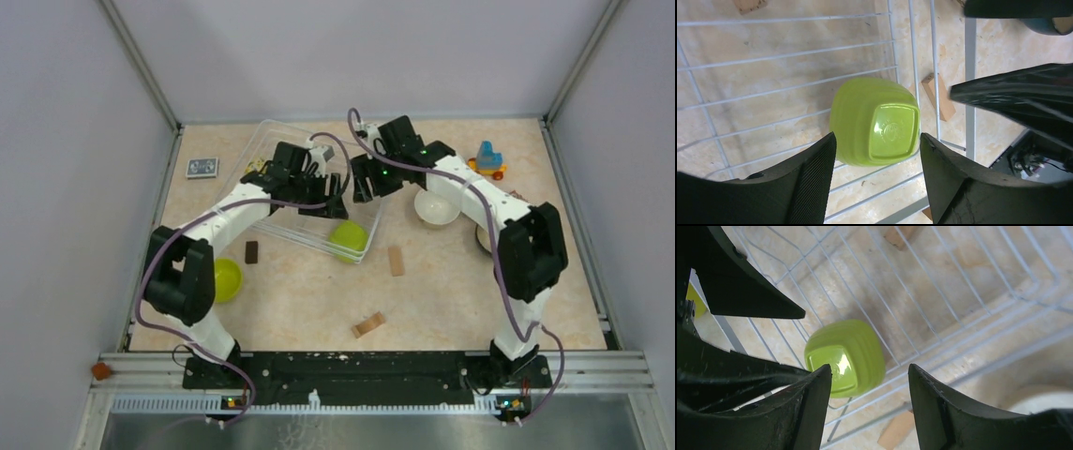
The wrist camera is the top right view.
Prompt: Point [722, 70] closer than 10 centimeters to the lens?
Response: no

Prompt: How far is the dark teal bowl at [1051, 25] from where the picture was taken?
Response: 31.3 centimeters

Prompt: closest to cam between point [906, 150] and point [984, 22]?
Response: point [906, 150]

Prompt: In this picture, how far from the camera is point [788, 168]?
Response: 8.3 centimeters

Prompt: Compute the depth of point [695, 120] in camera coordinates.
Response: 18.3 centimeters

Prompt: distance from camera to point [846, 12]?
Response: 22.5 centimeters

